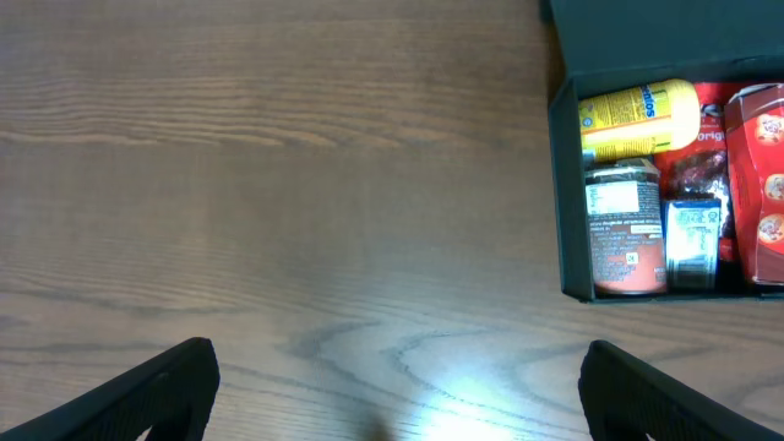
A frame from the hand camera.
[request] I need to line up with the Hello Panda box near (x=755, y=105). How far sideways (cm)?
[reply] right 26.6 cm
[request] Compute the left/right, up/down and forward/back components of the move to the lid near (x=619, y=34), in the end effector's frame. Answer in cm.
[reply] right 18.3 cm, up 6.7 cm, forward 28.4 cm
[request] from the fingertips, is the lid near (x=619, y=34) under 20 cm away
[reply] no
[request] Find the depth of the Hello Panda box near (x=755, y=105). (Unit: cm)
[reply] about 28.9 cm
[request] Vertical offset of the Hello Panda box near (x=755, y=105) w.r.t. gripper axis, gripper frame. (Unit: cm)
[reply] up 2.0 cm
